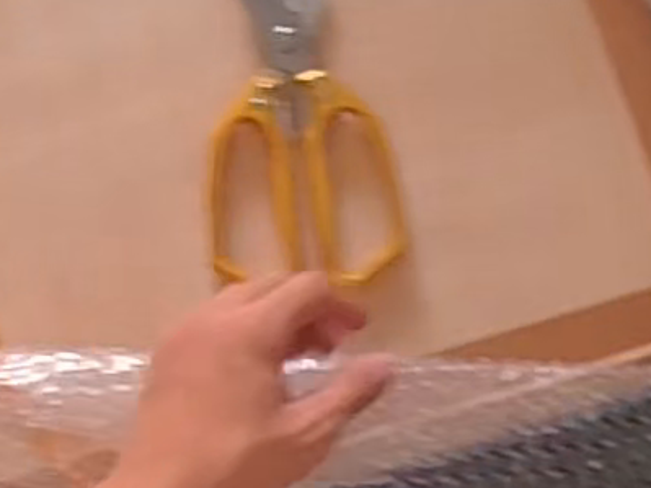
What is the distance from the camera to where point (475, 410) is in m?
0.550

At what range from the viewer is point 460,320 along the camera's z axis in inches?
23.12

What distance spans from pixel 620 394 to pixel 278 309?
0.211 m

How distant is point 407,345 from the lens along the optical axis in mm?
570

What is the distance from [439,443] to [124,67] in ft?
0.845

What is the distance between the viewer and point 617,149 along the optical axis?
1.953ft

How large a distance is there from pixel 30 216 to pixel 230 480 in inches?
8.99

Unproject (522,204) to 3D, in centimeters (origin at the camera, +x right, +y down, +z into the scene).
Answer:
(10.7, -2.2, 60.1)

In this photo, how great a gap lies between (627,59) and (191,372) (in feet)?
1.009

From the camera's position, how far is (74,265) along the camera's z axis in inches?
22.71

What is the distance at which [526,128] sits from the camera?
0.603 meters

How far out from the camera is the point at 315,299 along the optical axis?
45.6cm

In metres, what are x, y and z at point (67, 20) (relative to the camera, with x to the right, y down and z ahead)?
(-0.142, -0.123, 0.592)

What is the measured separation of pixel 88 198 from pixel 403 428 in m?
0.203

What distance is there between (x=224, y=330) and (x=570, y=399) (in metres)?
0.208

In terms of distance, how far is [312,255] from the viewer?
0.570 m

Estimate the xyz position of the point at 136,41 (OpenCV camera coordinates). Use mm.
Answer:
(-104, -112, 594)

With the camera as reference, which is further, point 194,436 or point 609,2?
point 609,2

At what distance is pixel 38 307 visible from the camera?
1.871 ft
